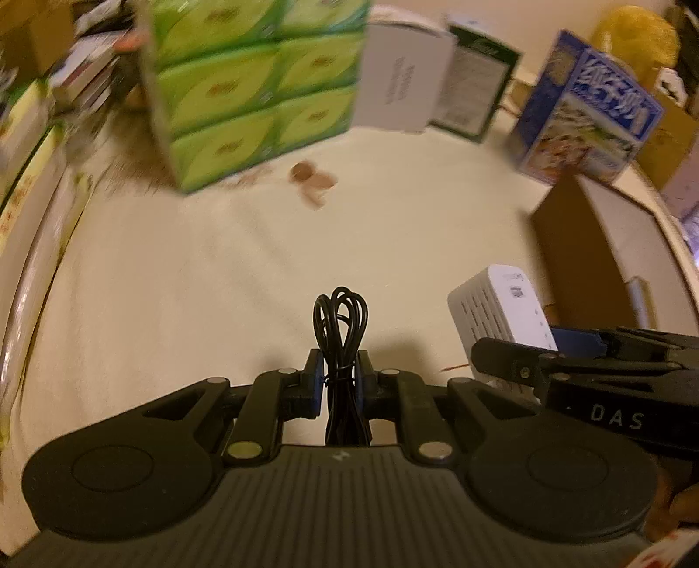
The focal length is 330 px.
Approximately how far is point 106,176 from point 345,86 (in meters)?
0.358

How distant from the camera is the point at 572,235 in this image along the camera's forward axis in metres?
0.330

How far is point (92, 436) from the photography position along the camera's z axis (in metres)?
0.052

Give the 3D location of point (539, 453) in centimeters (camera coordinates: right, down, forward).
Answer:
(4.2, 3.7, 5.2)

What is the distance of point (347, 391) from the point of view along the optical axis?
0.137m

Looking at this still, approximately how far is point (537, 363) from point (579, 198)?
31.9 centimetres

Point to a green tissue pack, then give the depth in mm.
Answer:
[258, 83], 305 mm

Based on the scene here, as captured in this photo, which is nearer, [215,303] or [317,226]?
[215,303]

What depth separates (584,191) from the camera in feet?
1.009

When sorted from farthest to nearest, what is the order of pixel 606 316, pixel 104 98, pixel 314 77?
pixel 104 98 > pixel 314 77 > pixel 606 316

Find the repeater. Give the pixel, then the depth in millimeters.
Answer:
[497,310], 159 millimeters

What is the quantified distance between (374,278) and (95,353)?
0.289 meters

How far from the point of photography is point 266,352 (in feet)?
0.891

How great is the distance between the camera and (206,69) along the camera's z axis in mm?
252

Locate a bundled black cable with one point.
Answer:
(341, 323)

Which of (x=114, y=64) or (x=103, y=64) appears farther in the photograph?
(x=114, y=64)

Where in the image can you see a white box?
(401,79)

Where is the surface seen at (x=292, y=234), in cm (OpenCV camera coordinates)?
(-5.1, -4.7, 34.6)

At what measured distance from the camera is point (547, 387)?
0.101 meters

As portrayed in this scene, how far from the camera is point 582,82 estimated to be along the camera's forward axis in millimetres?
329

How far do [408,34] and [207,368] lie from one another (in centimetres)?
47.4
